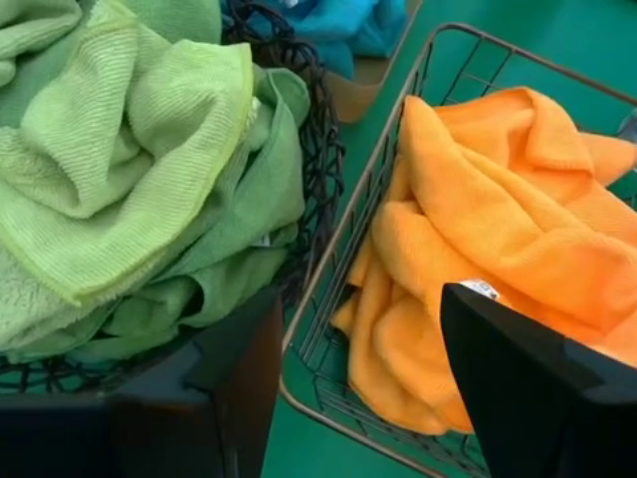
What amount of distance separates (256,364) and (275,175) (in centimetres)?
20.0

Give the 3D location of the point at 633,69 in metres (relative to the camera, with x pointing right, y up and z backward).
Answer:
(0.349, 0.187, -0.472)

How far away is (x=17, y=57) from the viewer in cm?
22.8

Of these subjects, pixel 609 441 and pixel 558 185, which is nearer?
pixel 609 441

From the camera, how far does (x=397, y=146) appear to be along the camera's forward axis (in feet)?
1.080

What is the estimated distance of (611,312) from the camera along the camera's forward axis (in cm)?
23.7

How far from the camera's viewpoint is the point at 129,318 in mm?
266

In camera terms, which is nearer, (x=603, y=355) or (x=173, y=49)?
(x=603, y=355)

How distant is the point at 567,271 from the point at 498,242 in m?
0.042

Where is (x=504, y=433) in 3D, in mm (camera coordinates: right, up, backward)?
(34, -35, -77)

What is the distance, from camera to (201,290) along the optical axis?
0.265 metres

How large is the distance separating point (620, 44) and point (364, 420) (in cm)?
49.8

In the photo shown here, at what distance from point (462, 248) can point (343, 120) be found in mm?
186

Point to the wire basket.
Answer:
(427, 80)

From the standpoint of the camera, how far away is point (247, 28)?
1.048 ft

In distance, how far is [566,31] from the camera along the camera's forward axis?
19.00 inches

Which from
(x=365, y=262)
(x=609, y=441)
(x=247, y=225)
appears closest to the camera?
(x=609, y=441)

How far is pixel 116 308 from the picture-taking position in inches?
10.37
